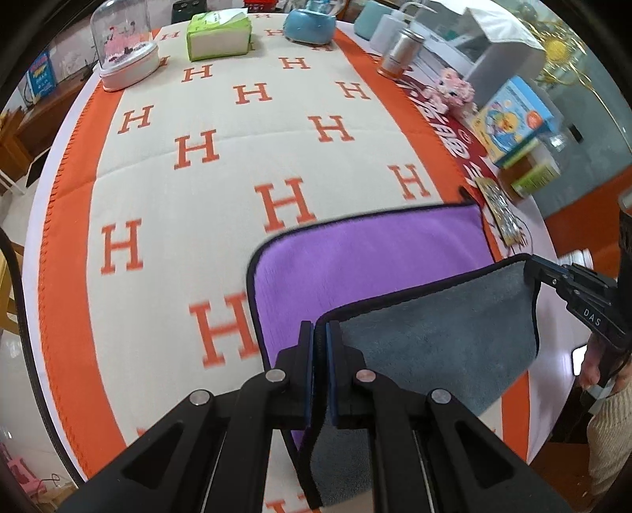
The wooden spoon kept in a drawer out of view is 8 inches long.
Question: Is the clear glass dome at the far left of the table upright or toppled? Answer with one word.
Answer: Upright

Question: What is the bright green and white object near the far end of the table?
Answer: It is a pack of tissues.

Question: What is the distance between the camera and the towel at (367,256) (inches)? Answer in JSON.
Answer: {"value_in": 7.8}

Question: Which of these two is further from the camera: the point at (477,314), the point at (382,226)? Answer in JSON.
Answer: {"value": "point at (382,226)"}

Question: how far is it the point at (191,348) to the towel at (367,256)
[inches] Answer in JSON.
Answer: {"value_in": 6.1}

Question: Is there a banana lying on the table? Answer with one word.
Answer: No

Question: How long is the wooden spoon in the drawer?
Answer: The wooden spoon is 8 inches long.

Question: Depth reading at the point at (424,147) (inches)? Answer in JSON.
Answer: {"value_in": 11.0}

